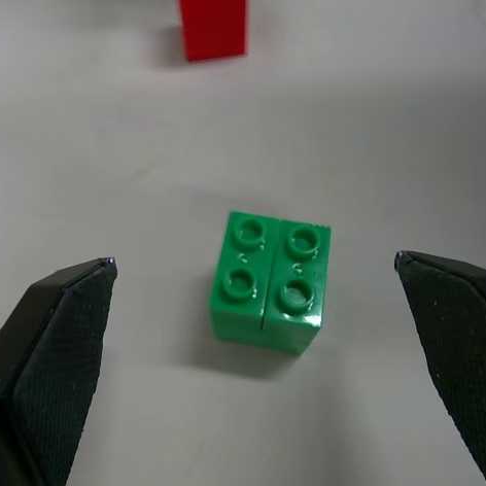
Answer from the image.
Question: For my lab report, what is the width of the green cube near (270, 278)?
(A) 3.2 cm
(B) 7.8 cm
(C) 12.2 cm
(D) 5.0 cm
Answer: A

